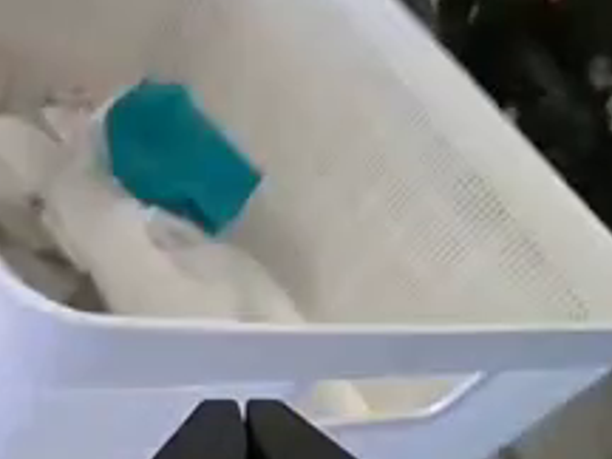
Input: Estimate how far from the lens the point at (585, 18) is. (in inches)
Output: 26.9 inches
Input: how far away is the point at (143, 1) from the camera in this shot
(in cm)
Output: 57.9 centimetres
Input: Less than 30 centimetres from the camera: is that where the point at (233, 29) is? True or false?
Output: false
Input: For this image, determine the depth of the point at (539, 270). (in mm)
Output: 400 millimetres
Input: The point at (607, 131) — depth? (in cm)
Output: 65.6 centimetres
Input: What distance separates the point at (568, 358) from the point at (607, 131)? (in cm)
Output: 34.8 centimetres
